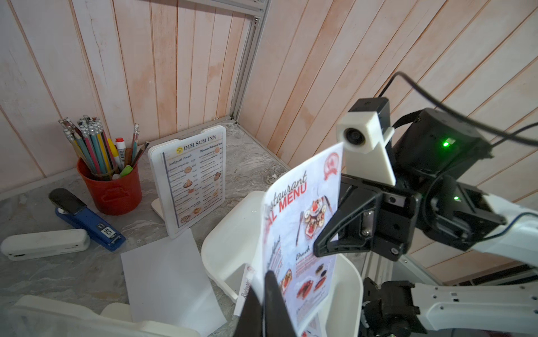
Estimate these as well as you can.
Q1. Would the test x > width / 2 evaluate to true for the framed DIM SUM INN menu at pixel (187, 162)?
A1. no

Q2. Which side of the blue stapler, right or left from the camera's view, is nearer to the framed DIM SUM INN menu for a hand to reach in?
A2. right

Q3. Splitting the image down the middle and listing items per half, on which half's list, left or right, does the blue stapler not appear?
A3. right

